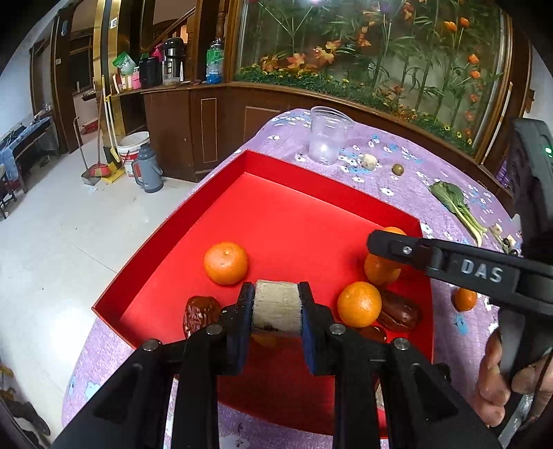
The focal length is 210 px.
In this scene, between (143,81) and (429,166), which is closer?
(429,166)

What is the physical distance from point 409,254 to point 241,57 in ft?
4.796

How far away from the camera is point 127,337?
4.31 inches

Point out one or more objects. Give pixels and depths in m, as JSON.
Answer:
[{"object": "red tray", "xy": [173, 242], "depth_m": 0.170}]

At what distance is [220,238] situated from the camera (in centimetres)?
19.0

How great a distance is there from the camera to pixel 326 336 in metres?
0.074

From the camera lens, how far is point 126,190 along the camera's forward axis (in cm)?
137.8

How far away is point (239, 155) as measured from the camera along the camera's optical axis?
0.232 meters

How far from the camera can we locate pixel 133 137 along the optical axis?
1.356m

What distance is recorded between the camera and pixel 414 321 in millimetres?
135

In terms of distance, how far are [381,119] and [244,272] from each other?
1.279 m

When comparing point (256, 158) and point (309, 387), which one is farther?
point (256, 158)

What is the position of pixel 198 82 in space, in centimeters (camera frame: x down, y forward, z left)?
(-97.4, 105.9, 50.0)

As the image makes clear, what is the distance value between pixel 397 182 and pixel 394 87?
1090mm

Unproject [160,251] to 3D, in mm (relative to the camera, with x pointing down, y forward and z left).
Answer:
(16, 155, 94)

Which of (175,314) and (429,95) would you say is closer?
(175,314)

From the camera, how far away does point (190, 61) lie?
3.298 feet

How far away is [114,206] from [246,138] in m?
1.106
